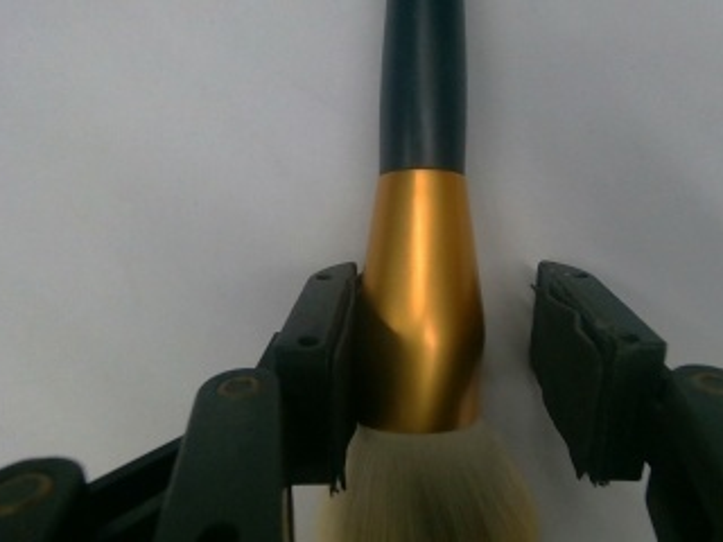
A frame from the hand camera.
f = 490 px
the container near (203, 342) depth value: No container in this image.
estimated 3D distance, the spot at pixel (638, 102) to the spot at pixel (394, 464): 9 cm.
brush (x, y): (421, 281)
